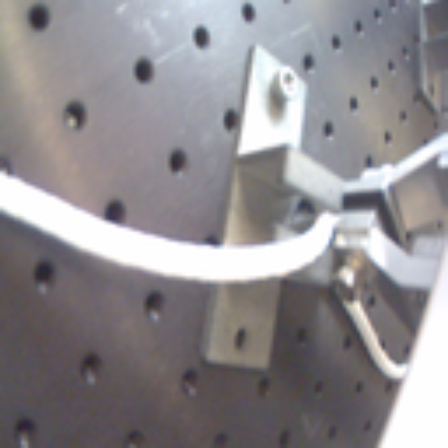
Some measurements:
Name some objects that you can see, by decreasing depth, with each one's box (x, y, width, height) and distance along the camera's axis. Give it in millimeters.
silver metal bracket: [420, 0, 28, 112], 217 mm
white tube: [343, 301, 67, 81], 158 mm
metal bolt: [273, 66, 28, 39], 131 mm
silver metal bracket: [203, 46, 105, 322], 120 mm
white tube: [0, 172, 336, 112], 81 mm

